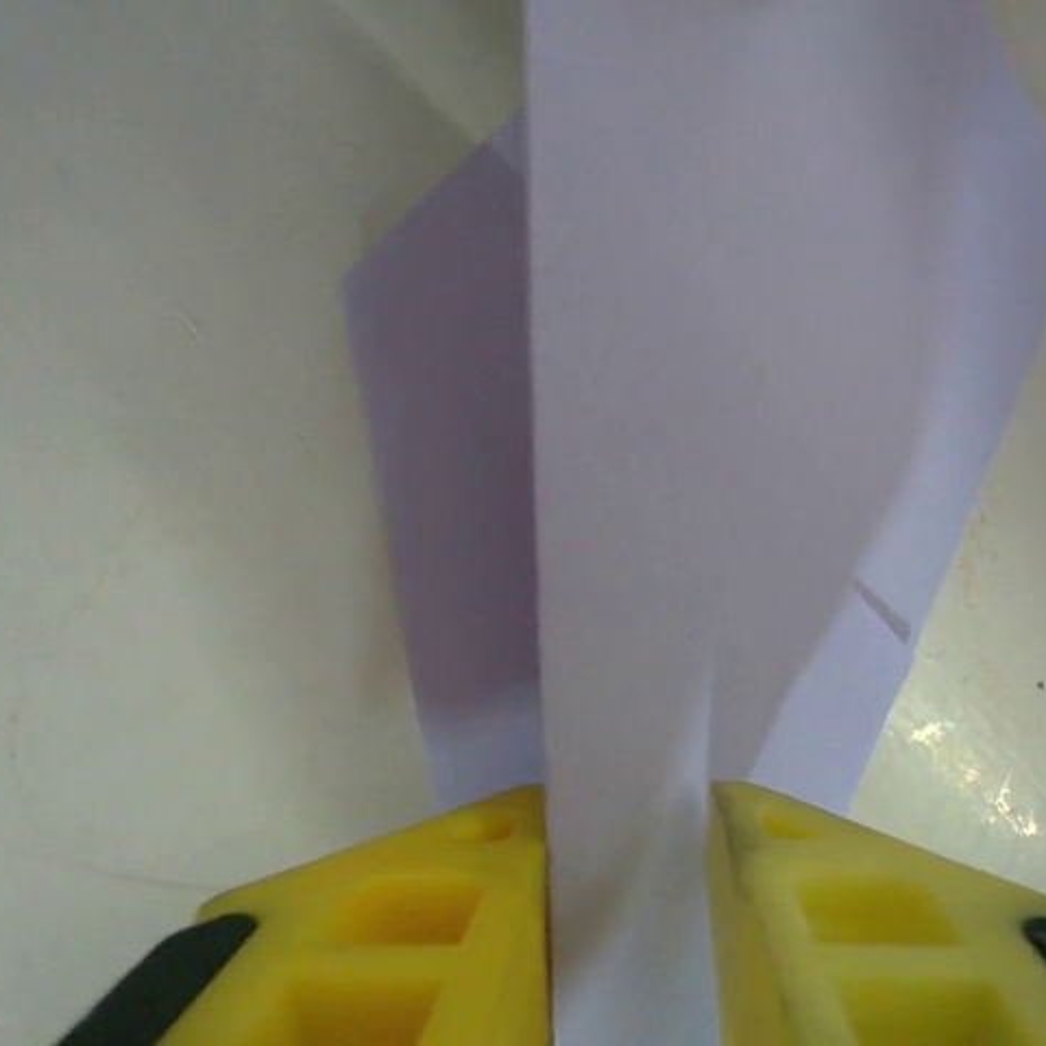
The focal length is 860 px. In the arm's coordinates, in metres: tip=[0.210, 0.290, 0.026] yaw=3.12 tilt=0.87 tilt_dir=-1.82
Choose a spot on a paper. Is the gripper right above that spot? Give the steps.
Paper: pixel (803, 227)
Spot straight below the gripper: (613, 832)
Gap right in the image ≈ 0.032 m
Gap up in the image ≈ 0.099 m
Image right, in the arm's axes = (cos(yaw), sin(yaw)) = (cos(3.12), sin(3.12)) = (-1.000, 0.022)
Image up, in the arm's axes = (-sin(yaw), cos(yaw)) = (-0.022, -1.000)
Move = gap right * image right + gap up * image up = 0.032 * (-1.000, 0.022) + 0.099 * (-0.022, -1.000) = (-0.034, -0.098) m
Target = tip + move = (0.210, 0.290) + (-0.034, -0.098) = (0.176, 0.192) m
Length of the move = sqrt((-0.034)^2 + (-0.098)^2) = 0.104 m
Lined up (within 0.02 m)? 0.104 >= 0.02, so no
